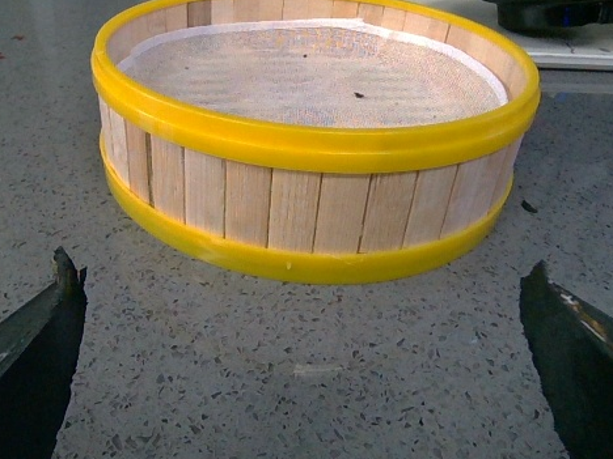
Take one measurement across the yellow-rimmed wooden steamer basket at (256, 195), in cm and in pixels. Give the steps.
Physical size ≈ 17.5 cm
Edge pixels: (102, 120), (516, 150)
Apparent size = √((516 - 102)² + (150 - 120)²) = 415 px
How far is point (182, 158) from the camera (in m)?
0.197
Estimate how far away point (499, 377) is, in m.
0.174
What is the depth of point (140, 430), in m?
0.153
